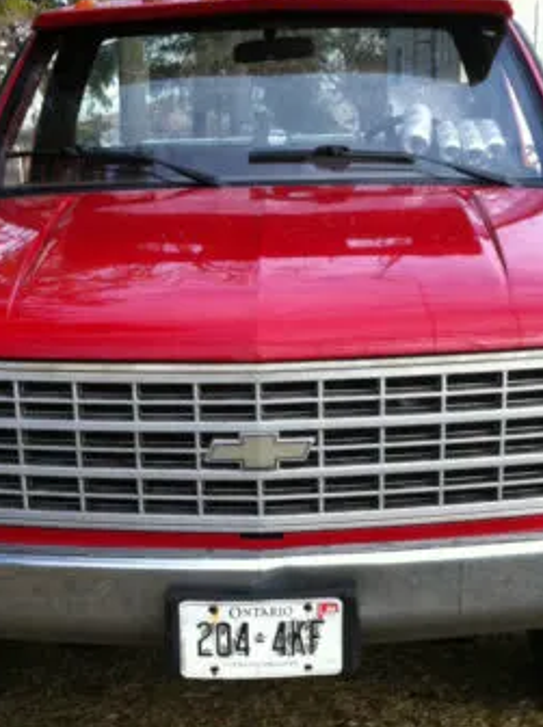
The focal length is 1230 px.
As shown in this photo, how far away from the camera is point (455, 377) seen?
2564 millimetres

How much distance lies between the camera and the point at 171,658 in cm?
261

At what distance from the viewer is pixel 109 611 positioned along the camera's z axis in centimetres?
261

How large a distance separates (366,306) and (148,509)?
0.63 m

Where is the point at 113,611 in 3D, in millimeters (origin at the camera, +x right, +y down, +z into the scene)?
(-341, 533, 2611)

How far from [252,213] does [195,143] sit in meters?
0.71

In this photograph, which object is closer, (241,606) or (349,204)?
(241,606)

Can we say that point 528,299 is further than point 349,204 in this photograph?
No

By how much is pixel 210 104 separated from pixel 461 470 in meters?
1.72

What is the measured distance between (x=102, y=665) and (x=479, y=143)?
6.40 ft

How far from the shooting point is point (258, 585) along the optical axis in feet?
8.37

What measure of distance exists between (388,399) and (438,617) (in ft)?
1.62

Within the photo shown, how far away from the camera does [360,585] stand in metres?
2.58

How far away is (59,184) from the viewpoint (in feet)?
12.1

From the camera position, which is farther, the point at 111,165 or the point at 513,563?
the point at 111,165

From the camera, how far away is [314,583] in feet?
8.42

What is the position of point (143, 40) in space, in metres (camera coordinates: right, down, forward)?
(-0.41, -1.03, 4.05)

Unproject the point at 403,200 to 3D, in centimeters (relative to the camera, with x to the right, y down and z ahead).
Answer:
(34, -42, 327)

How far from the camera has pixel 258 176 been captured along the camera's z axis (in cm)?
353

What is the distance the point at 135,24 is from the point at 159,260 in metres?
1.49

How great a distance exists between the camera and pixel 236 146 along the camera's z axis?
3.74 meters
